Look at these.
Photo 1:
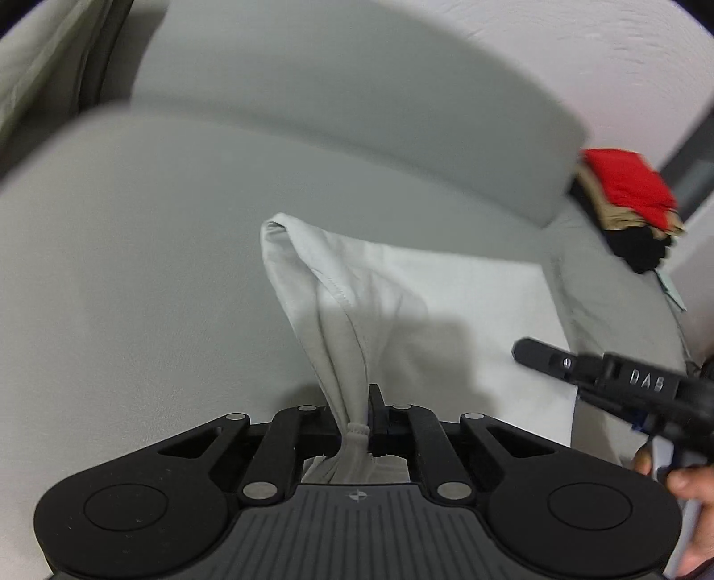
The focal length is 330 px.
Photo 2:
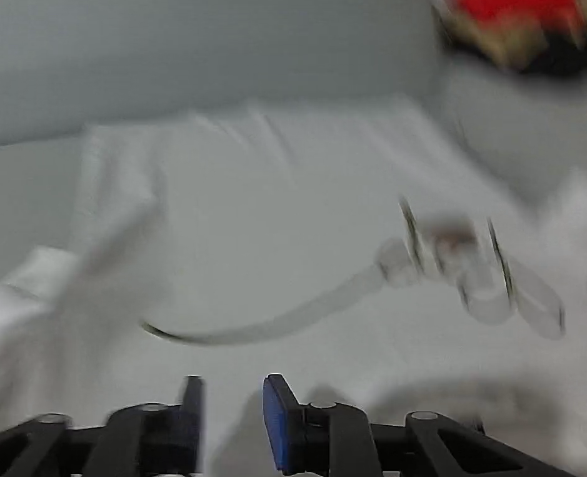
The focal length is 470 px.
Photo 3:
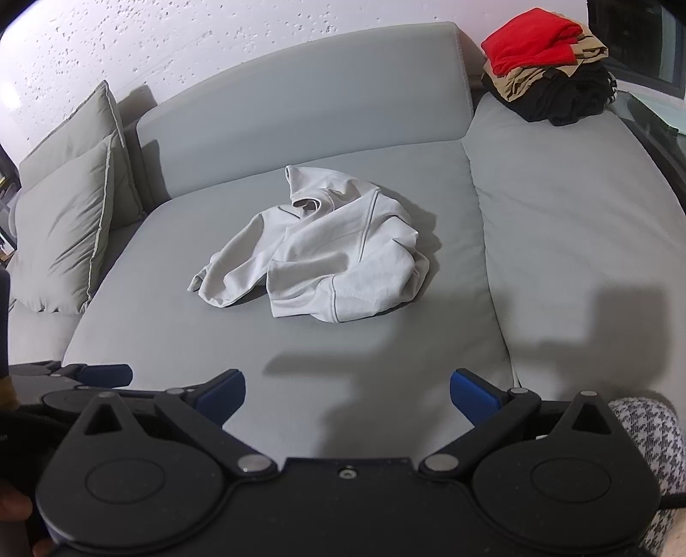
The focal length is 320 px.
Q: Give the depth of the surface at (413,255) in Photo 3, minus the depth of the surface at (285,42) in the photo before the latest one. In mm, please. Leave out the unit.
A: -240
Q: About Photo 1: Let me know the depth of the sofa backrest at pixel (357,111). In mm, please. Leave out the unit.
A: 411
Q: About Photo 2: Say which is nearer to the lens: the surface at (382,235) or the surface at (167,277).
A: surface at (167,277)
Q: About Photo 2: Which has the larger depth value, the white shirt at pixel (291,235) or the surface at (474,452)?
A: white shirt at pixel (291,235)
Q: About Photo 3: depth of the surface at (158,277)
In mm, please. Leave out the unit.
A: 525
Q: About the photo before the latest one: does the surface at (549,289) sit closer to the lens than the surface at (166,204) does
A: yes
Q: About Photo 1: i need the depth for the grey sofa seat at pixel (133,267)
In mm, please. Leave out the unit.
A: 203
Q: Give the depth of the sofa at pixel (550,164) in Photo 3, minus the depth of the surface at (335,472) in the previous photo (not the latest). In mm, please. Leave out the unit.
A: 281
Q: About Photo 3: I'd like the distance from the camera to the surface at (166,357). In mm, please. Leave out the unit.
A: 403
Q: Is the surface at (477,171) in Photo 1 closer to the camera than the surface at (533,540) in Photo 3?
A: no
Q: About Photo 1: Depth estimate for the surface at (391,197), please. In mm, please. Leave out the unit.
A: 379
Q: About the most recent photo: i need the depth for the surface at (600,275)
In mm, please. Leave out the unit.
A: 254
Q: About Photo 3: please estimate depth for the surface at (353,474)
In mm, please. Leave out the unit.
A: 56
